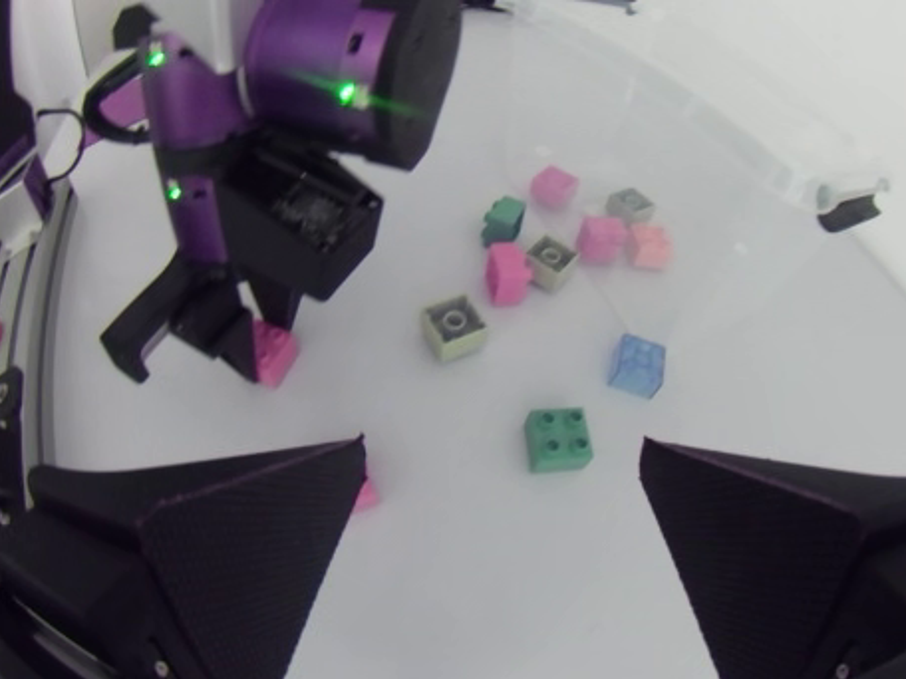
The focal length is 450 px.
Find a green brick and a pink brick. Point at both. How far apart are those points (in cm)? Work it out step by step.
Green brick: at (559, 447), depth ≈ 23.3 cm
Pink brick: at (507, 259), depth ≈ 29.8 cm
Offset across the image ≈ 11.3 cm
Depth offset = 29.8 - 23.3 = 6.5 cm
Straight-line distance = sqrt(offset across the image^2 + depth offset^2) = sqrt(11.3^2 + 6.5^2) = 13.0 cm
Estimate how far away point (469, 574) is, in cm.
20.7
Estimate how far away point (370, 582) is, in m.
0.195
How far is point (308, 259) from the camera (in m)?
0.150
